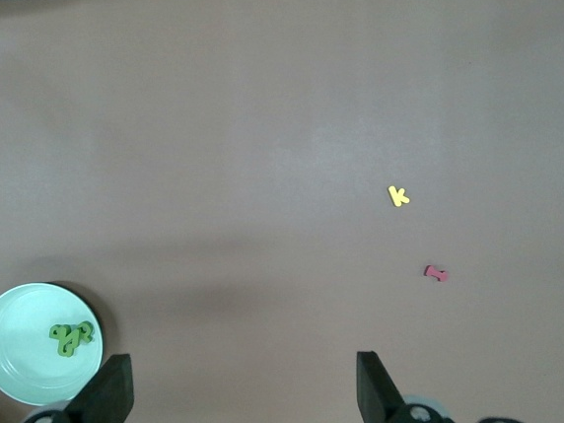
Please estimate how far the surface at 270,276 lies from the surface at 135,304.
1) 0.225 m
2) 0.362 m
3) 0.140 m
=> 1
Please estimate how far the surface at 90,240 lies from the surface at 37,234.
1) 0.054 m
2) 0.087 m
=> 2
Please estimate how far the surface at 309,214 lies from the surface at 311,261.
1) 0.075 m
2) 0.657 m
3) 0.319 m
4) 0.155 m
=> 1
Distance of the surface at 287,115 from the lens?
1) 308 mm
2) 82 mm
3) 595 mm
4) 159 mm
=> 3
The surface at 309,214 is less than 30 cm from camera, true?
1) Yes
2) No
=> 2
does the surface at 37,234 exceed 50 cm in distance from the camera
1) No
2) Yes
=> 2
